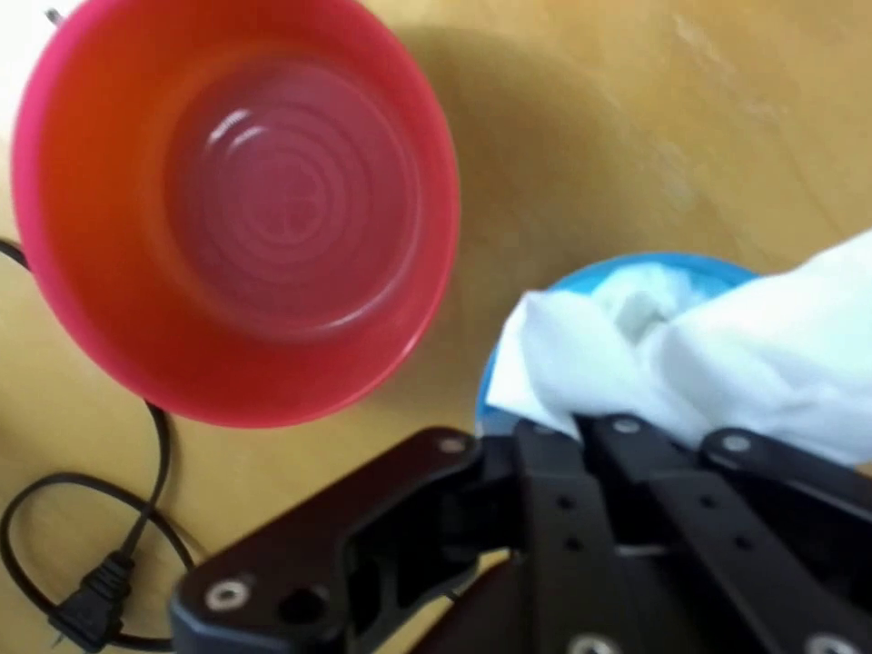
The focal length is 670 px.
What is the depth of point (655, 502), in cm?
10.0
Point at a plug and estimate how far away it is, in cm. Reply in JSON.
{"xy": [87, 616], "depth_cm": 25.6}
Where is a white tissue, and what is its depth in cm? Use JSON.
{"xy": [838, 357], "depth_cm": 13.2}
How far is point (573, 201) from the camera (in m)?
0.212
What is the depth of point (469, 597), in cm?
8.8
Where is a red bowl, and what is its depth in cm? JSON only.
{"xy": [237, 205], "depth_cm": 21.6}
